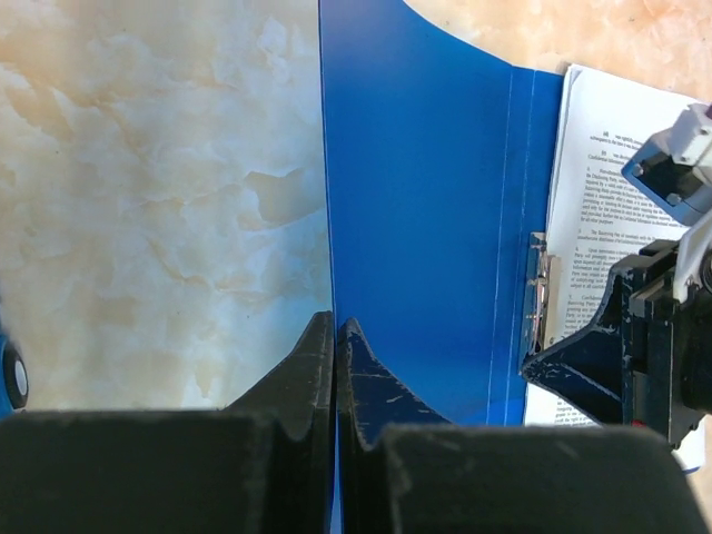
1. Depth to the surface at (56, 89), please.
Measured from the camera, the surface at (56, 89) is 198 millimeters away.
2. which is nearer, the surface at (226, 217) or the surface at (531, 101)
In this photo, of the surface at (226, 217) and the surface at (531, 101), the one closer to the camera is the surface at (226, 217).
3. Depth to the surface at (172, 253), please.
The distance from the camera to the surface at (172, 253) is 227 millimeters.
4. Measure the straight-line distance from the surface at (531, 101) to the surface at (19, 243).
The estimated distance from the surface at (19, 243) to the surface at (531, 101) is 302 millimeters.
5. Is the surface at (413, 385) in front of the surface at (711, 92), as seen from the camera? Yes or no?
Yes.
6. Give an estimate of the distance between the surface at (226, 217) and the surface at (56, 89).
The surface at (226, 217) and the surface at (56, 89) are 91 millimeters apart.
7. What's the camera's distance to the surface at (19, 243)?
Relative to the camera, the surface at (19, 243) sits at a depth of 198 millimeters.
